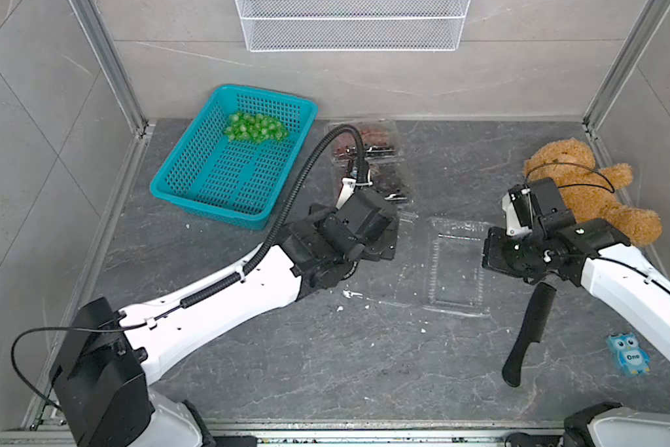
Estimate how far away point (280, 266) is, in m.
0.525
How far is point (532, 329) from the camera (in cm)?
89.1
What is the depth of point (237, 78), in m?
1.158
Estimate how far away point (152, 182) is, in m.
0.980
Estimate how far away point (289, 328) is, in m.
0.893
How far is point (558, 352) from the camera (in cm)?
86.6
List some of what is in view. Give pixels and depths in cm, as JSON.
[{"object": "black knife", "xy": [511, 372], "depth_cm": 83.8}, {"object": "green grape bunch", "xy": [252, 126], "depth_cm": 115.5}, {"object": "white wire mesh shelf", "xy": [274, 14], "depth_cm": 95.5}]
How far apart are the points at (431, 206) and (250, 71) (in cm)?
53.3
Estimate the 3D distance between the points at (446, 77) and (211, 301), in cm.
86.0
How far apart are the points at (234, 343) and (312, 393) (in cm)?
16.9
